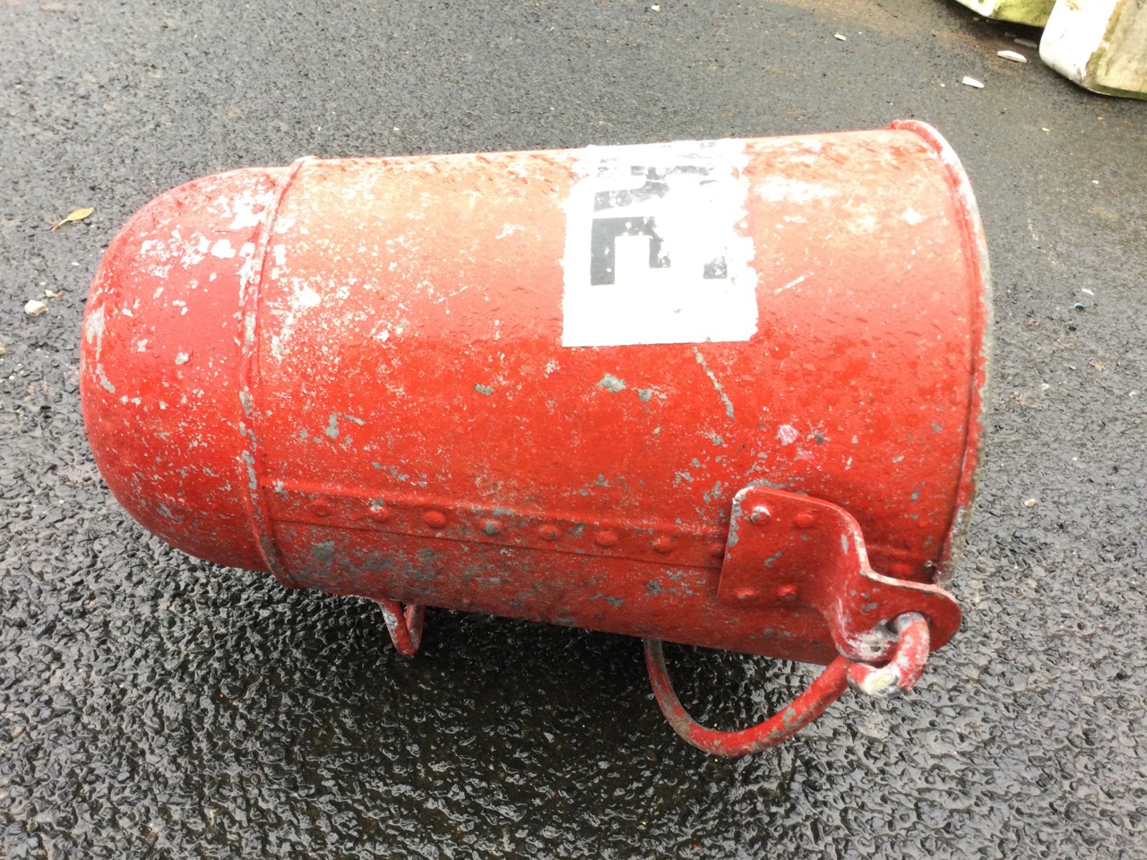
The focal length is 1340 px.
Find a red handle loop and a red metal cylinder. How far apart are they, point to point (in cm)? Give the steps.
Red handle loop: pixel (803, 702), depth ~ 62.1 cm
Red metal cylinder: pixel (549, 377), depth ~ 61.5 cm
Difference in the image plane ~ 19.1 cm
Depth difference = 62.1 - 61.5 = 0.6 cm
Distance = sqrt(difference in the image plane**2 + depth difference**2) = sqrt(19.1**2 + 0.6**2) = 19.1 cm
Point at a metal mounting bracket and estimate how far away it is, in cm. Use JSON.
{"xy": [823, 573], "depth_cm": 62.4}
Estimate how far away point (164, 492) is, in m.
0.66
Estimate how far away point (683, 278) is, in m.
0.61
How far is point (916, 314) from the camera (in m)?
0.59
